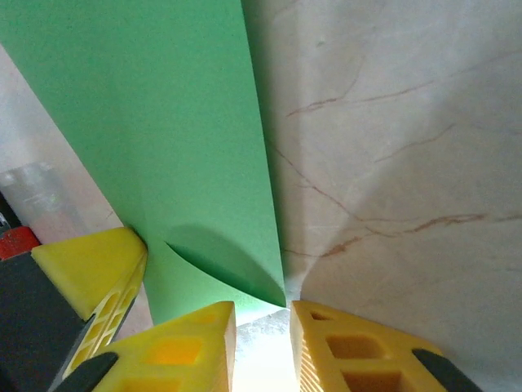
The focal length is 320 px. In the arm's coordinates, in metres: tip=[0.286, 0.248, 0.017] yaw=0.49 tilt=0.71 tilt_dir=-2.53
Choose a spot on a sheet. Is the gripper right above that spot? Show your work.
Sheet: at (163, 122)
Where the gripper would land: (275, 305)
Error right in the image ≈ -0.037 m
Error up in the image ≈ 0.050 m
Image right, in the arm's axes = (cos(yaw), sin(yaw)) = (cos(0.49), sin(0.49)) = (0.882, 0.471)
Image up, in the arm's axes = (-sin(yaw), cos(yaw)) = (-0.471, 0.882)
Move = error right × image right + error up × image up = -0.037 × (0.882, 0.471) + 0.050 × (-0.471, 0.882) = (-0.056, 0.027) m
New position = tip + move = (0.286, 0.248) + (-0.056, 0.027) = (0.230, 0.275) m
Length of the move = √((-0.056)² + 0.027²) = 0.062 m
Lined up (within 0.02 m)? 0.062 ≥ 0.02, so no
